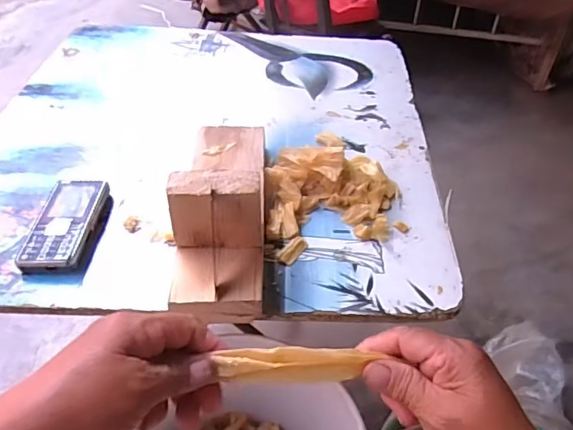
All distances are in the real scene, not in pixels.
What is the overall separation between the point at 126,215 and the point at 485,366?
16.60 inches

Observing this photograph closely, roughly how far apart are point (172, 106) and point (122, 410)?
1.772 ft

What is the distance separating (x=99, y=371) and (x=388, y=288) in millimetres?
306

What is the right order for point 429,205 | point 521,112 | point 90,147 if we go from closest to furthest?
point 429,205, point 90,147, point 521,112

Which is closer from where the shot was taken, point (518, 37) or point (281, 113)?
point (281, 113)

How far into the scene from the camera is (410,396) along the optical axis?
29.6cm

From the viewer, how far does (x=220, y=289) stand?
17.47 inches

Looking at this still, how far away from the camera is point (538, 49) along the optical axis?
5.610ft

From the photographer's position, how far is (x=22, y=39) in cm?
198.2

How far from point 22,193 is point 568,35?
1723mm

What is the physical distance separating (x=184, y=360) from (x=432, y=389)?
154mm

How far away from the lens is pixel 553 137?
1563 mm

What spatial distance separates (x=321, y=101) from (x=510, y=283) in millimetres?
707

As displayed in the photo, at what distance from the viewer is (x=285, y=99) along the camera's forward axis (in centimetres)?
74.0

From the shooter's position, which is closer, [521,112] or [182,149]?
[182,149]

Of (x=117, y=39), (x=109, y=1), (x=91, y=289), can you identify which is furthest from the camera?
(x=109, y=1)

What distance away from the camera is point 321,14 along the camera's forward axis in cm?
124.8

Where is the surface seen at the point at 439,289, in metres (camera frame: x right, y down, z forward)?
(0.158, 0.077, 0.486)

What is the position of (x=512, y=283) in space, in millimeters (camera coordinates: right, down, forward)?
(539, 163, 1113)

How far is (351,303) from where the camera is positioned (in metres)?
0.477

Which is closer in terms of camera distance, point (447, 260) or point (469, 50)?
point (447, 260)

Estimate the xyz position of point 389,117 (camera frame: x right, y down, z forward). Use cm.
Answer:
(15.4, -14.6, 70.4)

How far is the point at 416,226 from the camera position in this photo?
54.6 cm
